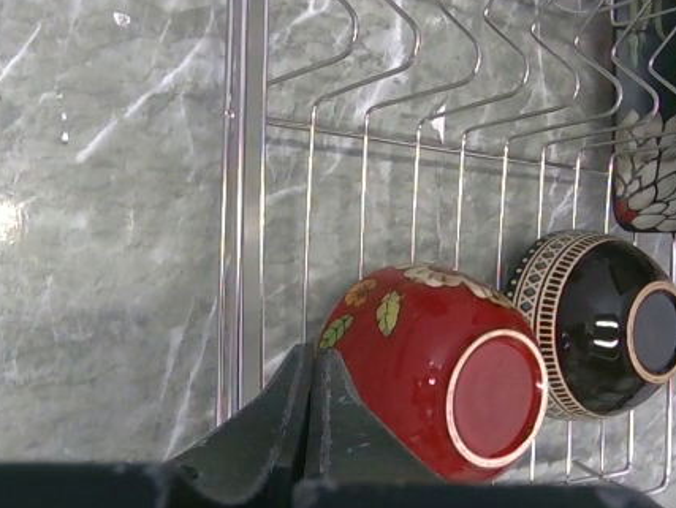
The distance from the camera to the spot at pixel (84, 103) is 27.2 centimetres.
In the real scene, the spot at pixel (227, 296) and the spot at pixel (583, 119) are separated by 26.8 centimetres, point to point.
The spot at pixel (486, 41) sits 38.2 centimetres from the camera.
A string stretched from the spot at pixel (486, 41) to the spot at pixel (390, 2) would measure 7.2 centimetres.
